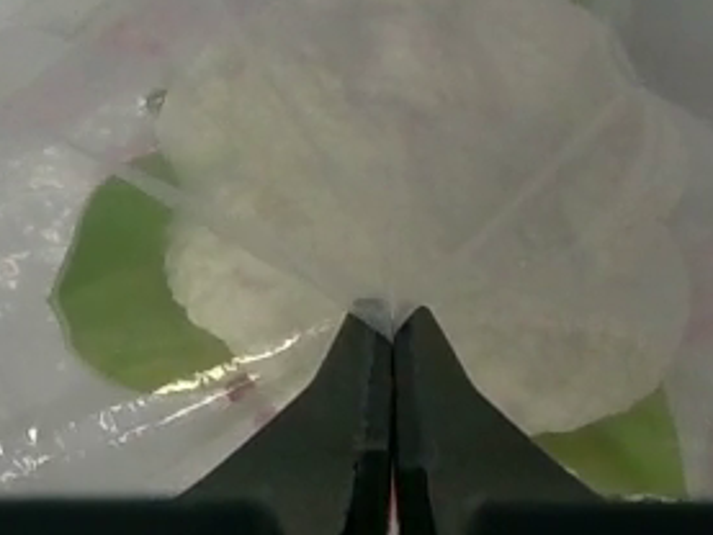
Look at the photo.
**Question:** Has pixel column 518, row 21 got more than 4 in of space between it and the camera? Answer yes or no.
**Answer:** Yes

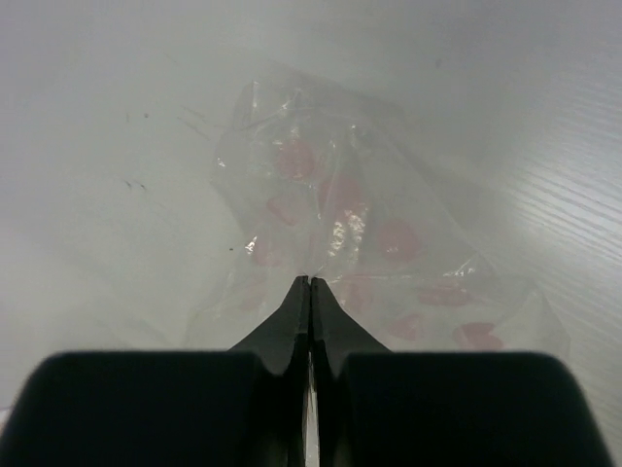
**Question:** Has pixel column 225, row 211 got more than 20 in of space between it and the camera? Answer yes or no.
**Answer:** No

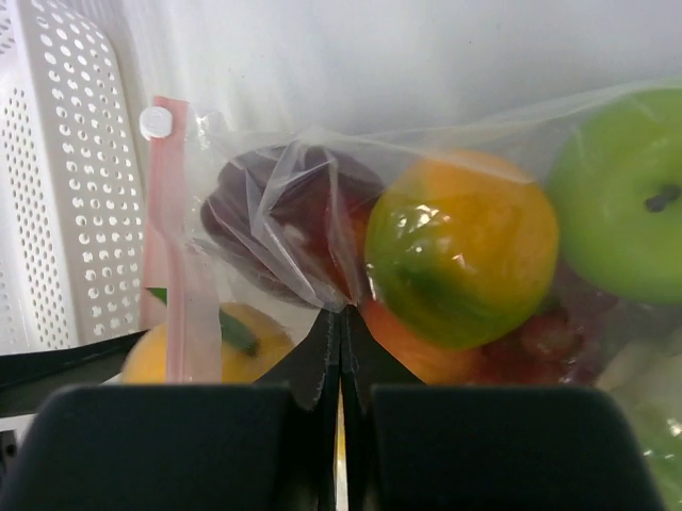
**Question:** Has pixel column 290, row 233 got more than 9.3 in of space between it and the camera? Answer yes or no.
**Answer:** No

